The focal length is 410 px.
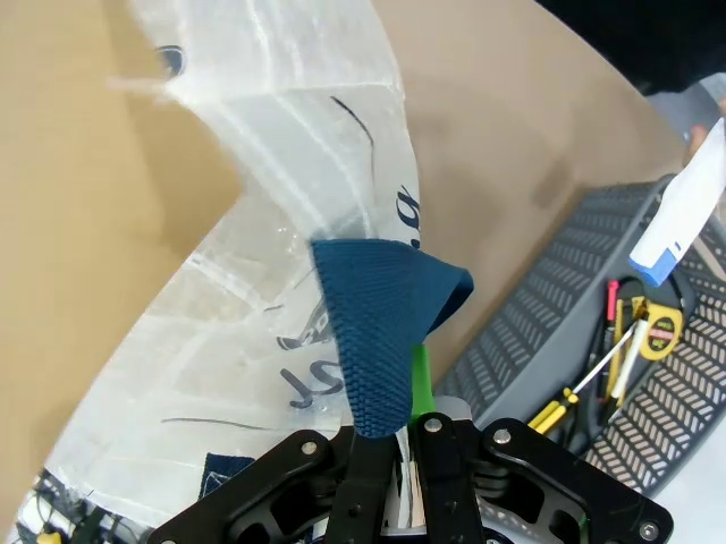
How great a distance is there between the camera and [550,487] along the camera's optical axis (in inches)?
3.03

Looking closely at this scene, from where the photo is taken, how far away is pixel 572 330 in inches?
14.96

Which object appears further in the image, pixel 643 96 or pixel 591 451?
pixel 591 451

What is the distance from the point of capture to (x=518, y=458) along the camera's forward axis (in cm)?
8.6

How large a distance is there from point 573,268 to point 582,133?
0.515ft

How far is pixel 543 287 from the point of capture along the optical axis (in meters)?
0.312

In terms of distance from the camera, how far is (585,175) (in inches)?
13.78

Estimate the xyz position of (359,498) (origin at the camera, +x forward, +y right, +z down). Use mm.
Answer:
(78, -1, 46)

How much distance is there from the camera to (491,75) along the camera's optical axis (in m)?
0.334

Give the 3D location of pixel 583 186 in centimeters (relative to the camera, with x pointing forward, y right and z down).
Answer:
(35.3, 21.3, -9.1)

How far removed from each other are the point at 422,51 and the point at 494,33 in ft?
0.241

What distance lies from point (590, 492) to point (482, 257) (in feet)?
1.026

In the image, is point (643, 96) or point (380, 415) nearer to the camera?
point (380, 415)

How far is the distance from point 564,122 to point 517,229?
116mm

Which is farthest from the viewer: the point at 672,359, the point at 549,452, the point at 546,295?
the point at 672,359

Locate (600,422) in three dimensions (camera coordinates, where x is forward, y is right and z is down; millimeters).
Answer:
(385, 263, 158)

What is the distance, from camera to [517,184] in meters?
0.355

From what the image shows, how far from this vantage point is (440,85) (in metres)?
0.338

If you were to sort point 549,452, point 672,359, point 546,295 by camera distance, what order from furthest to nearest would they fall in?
point 672,359
point 546,295
point 549,452

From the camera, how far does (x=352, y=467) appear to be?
0.088 metres

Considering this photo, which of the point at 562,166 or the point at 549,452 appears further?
the point at 562,166

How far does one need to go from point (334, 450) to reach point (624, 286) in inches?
14.79

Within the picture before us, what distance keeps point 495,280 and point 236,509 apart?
0.338 metres
